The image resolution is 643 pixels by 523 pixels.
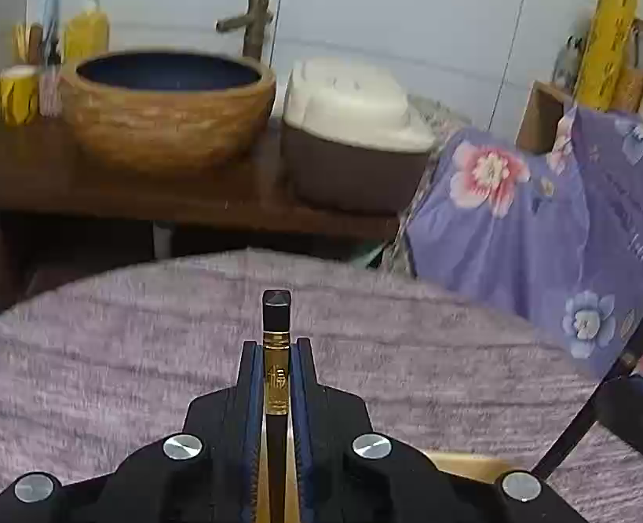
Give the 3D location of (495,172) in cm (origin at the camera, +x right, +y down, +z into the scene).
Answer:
(29.1, -14.3, 75.3)

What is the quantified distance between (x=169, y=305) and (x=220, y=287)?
0.065 meters

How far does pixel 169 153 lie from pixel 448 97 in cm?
76.4

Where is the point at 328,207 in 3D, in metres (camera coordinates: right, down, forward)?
(0.011, -0.082, 0.735)

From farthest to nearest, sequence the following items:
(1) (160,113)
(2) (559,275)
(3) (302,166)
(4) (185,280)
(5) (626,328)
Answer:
(2) (559,275), (5) (626,328), (3) (302,166), (1) (160,113), (4) (185,280)

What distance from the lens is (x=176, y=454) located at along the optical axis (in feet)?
0.243

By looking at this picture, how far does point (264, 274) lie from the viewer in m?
0.566

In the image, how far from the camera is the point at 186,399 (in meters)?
0.398

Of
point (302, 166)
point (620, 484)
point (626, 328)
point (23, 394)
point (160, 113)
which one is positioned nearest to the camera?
point (23, 394)

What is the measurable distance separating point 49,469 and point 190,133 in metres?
0.511

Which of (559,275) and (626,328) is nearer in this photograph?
(626,328)

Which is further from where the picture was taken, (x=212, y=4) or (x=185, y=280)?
(x=212, y=4)

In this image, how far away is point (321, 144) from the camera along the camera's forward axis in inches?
25.83

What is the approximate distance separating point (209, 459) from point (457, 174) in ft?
2.478

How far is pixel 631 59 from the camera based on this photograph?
0.905 metres

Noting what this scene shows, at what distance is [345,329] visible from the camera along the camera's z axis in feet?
1.690

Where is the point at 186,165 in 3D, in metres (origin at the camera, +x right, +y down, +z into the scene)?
(-0.211, -0.150, 0.724)

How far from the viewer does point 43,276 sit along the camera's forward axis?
0.841 m

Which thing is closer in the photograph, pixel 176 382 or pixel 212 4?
pixel 176 382

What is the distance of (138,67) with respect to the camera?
2.824 ft

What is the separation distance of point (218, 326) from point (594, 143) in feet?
2.952

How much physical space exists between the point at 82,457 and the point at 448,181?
0.661 metres

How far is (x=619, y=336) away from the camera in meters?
0.780
